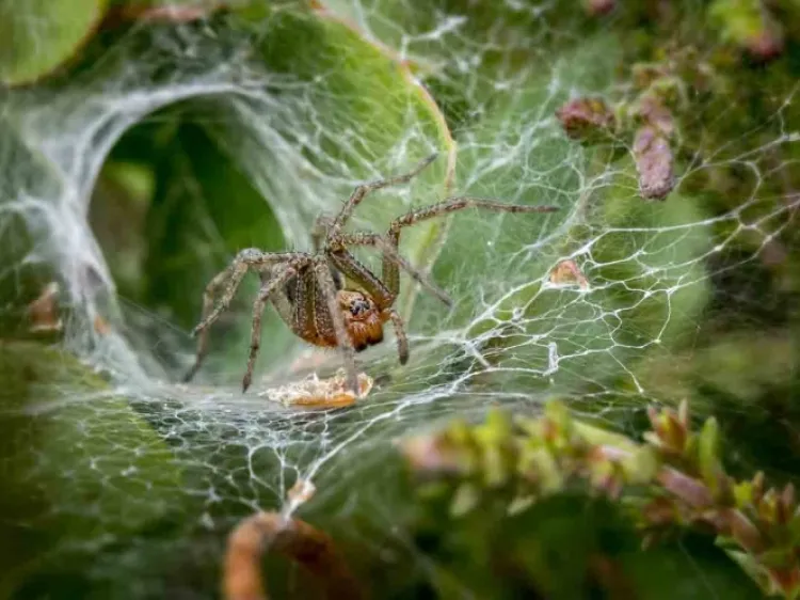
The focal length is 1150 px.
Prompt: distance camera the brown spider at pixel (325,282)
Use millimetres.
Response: approximately 101 mm

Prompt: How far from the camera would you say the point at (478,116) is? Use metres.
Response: approximately 0.110 m

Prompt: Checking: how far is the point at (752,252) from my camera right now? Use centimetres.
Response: approximately 9.3 cm

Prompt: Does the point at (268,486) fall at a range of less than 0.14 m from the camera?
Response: yes

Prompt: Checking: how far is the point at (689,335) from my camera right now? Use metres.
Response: approximately 0.090 m

